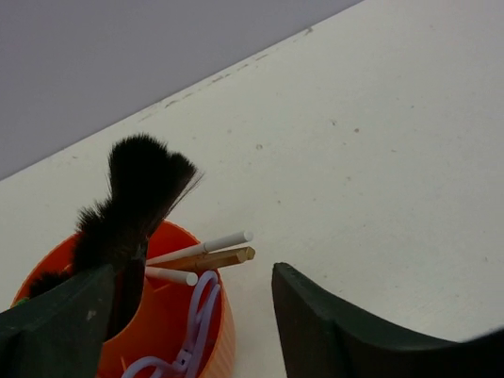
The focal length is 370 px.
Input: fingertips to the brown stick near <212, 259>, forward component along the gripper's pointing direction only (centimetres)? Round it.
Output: 4
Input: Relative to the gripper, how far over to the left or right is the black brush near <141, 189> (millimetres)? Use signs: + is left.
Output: 20
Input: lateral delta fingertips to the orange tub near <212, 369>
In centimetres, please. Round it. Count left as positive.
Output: -1
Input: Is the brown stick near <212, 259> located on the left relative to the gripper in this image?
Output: nope
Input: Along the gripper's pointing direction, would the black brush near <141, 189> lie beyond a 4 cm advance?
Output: nope
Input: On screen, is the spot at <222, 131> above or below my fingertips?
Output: above
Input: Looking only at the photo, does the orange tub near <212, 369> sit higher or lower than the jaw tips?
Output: lower
